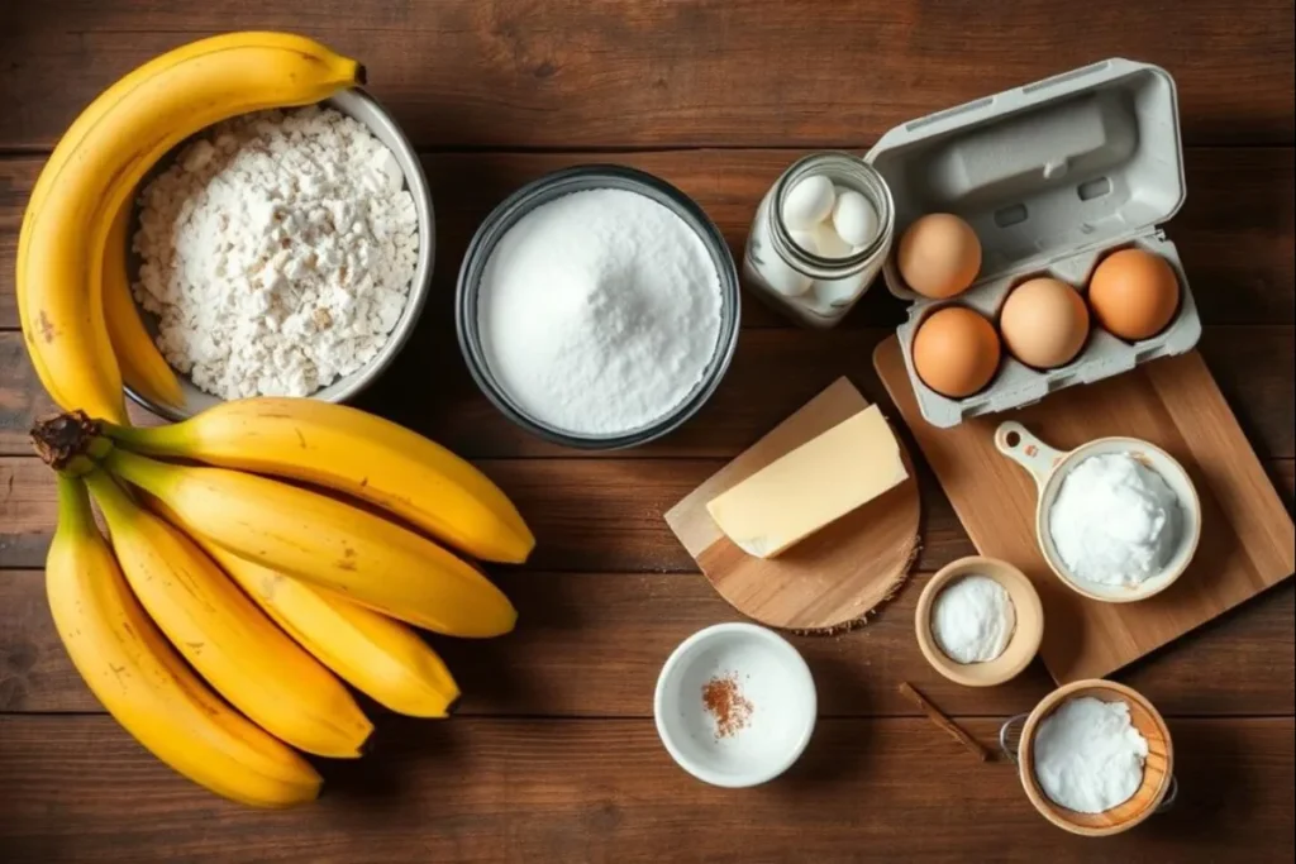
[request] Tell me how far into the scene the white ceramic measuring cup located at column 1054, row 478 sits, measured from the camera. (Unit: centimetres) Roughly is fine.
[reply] 78 cm or so.
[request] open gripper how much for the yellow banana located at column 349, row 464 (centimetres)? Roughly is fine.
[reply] About 3 cm, judging by the image.
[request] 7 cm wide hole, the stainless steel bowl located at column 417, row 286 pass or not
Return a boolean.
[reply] false
